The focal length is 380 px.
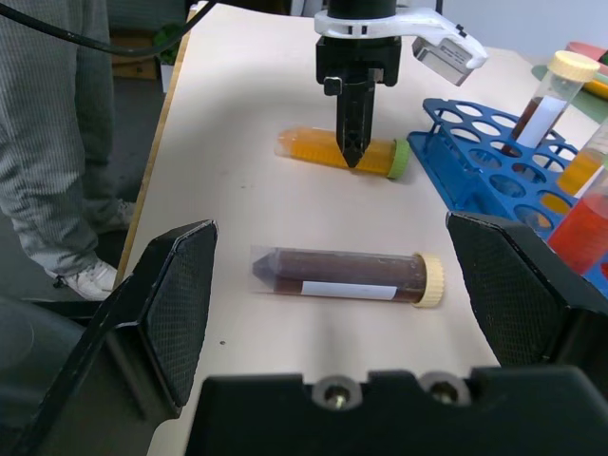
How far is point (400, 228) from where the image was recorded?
0.287m

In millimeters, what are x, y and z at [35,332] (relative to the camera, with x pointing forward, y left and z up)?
(338, 242, -96)

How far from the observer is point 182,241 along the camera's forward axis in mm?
80

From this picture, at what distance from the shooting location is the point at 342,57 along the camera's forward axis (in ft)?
0.865

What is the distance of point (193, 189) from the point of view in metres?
0.275

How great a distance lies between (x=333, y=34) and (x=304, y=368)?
21.2 cm

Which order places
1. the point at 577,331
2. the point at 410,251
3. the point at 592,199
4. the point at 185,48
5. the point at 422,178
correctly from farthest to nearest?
the point at 185,48, the point at 422,178, the point at 410,251, the point at 592,199, the point at 577,331

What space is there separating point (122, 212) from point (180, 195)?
3.403 ft

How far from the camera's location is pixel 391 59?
0.867 feet

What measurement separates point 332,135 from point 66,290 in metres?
1.006

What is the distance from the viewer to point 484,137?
0.327 metres

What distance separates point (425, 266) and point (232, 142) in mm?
193

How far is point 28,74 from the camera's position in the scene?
1.944 feet

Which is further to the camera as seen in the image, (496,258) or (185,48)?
(185,48)

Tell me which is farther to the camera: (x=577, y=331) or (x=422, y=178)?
(x=422, y=178)

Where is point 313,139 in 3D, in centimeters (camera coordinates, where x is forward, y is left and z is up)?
(31.5, -1.1, 7.3)

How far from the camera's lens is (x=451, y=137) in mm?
316

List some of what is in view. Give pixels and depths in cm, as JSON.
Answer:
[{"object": "person", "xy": [47, 142], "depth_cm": 69.6}]
